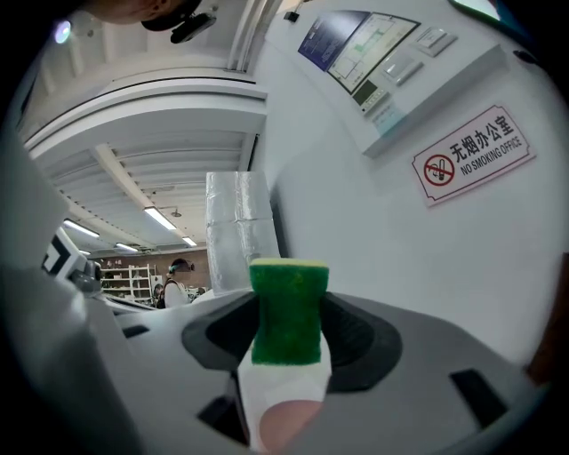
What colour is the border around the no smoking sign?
Red

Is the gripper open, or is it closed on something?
Closed on a sponge

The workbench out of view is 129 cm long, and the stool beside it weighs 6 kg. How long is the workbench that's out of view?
129 cm

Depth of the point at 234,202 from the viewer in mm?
709 millimeters

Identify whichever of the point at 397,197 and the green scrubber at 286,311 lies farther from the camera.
the point at 397,197

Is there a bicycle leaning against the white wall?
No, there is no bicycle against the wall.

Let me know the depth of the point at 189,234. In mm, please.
3945 millimeters

